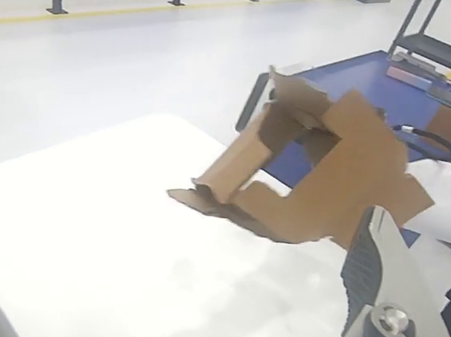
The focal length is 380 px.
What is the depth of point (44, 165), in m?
0.687
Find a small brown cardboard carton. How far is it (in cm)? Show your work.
Position in the image: (357, 156)
Endpoints: (266, 236), (375, 109)
Size in the image = √((375 − 266)² + (236 − 109)²) = 167 px
Real size ≈ 9.3 cm
Distance from the camera = focal length × real size / size in the image = 380 × 9.3 / 167 = 21.2 cm
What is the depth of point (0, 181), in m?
0.635
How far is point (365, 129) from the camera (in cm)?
20.3
